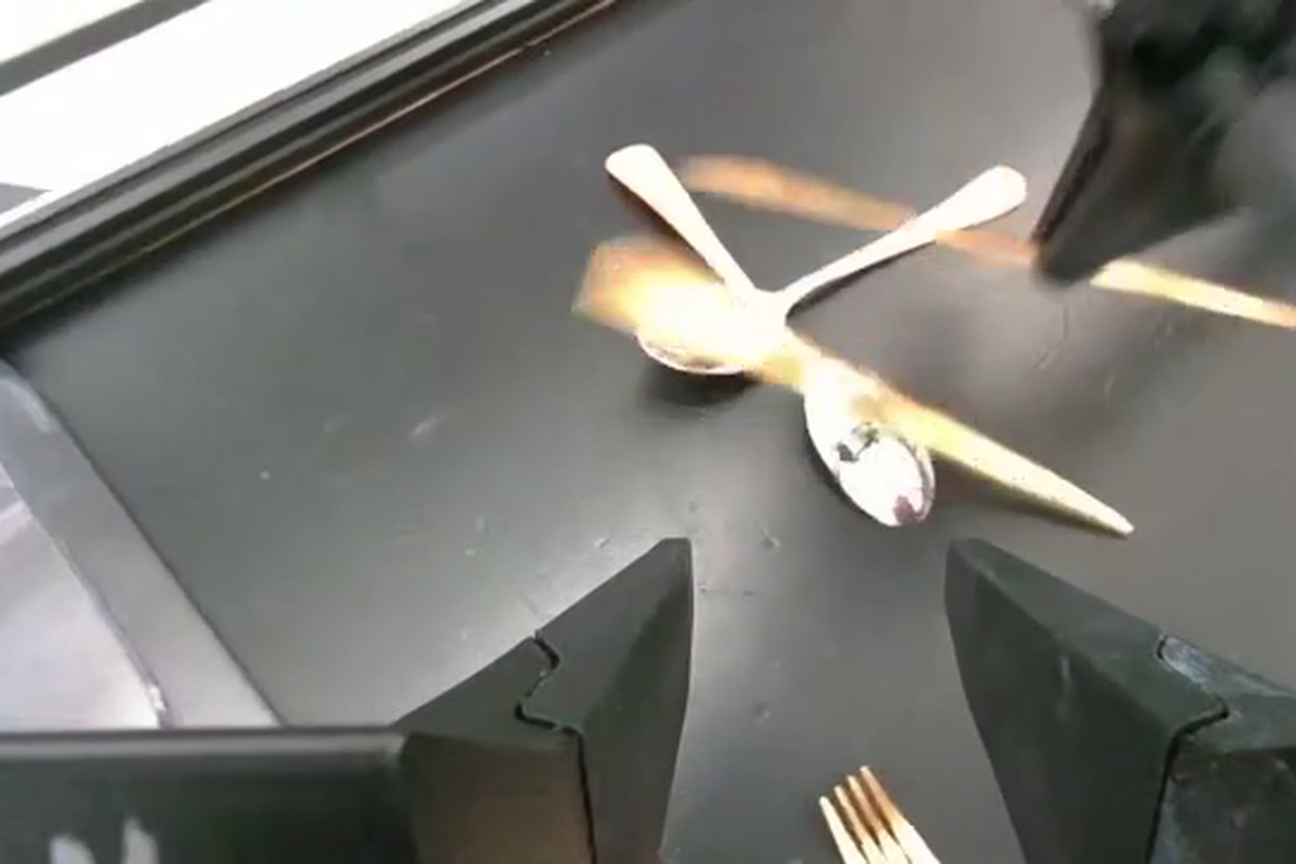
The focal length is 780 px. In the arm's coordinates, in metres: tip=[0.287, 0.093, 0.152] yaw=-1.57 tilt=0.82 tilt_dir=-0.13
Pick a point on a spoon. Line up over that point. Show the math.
Spoon: pixel (992, 193)
Spot straight below the gripper: (713, 716)
Offset right in the image ≈ 0.122 m
Offset up in the image ≈ 0.229 m
Image right, in the arm's axes = (cos(yaw), sin(yaw)) = (cos(-1.57), sin(-1.57)) = (0.001, -1.000)
Image up, in the arm's axes = (-sin(yaw), cos(yaw)) = (1.000, 0.001)
Move = offset right * image right + offset up * image up = 0.122 * (0.001, -1.000) + 0.229 * (1.000, 0.001) = (0.229, -0.122) m
Target = tip + move = (0.287, 0.093) + (0.229, -0.122) = (0.516, -0.029) m
Distance to move = sqrt(0.229^2 + (-0.122)^2) = 0.259 m
Lined up to begin with (within 0.02 m)? 0.259 >= 0.02, so no
